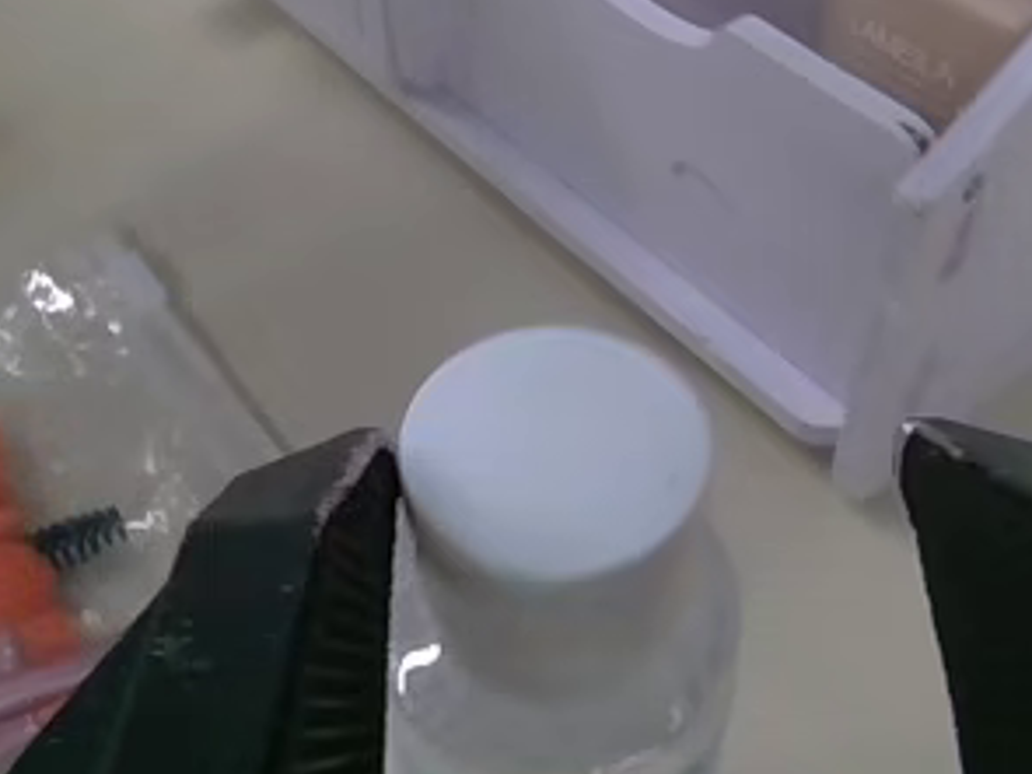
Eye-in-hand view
will need to grip the bottle cap located at (554, 446), how wide is it
Answer: ~0.8 inches
distance from camera to the bottle cap located at (554, 446)?
Answer: ~3.7 inches
